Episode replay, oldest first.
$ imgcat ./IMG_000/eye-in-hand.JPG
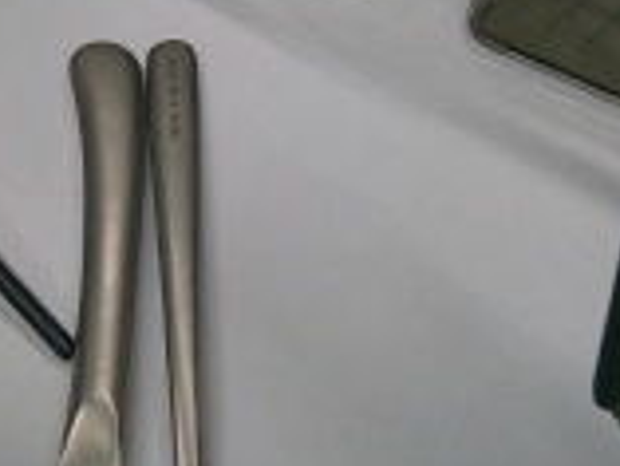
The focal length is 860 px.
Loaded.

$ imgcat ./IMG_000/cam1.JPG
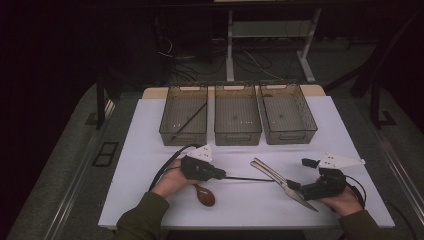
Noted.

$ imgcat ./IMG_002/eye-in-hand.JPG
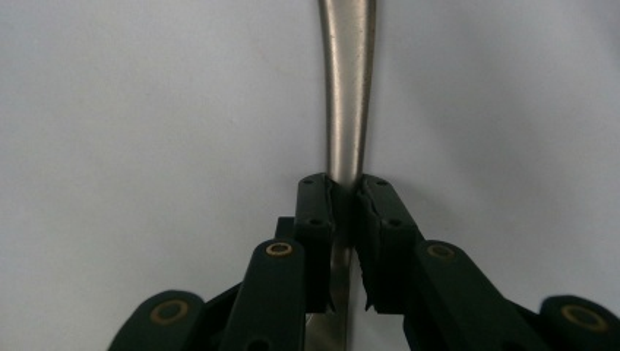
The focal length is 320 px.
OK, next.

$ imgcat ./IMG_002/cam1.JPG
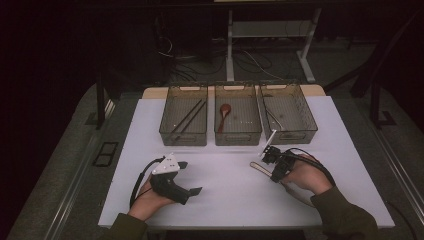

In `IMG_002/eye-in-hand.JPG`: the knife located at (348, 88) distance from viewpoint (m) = 0.079
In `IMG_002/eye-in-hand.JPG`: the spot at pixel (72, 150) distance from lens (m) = 0.103
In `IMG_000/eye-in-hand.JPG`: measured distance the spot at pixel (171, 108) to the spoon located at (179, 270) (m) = 0.048
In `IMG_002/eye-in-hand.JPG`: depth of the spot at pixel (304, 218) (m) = 0.071
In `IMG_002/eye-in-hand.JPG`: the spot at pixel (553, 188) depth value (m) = 0.104
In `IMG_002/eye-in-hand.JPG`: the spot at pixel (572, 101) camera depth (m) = 0.099
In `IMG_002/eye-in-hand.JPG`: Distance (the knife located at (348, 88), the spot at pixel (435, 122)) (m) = 0.037
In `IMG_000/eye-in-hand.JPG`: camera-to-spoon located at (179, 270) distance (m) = 0.177
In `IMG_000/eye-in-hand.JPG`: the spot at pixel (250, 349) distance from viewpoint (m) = 0.171
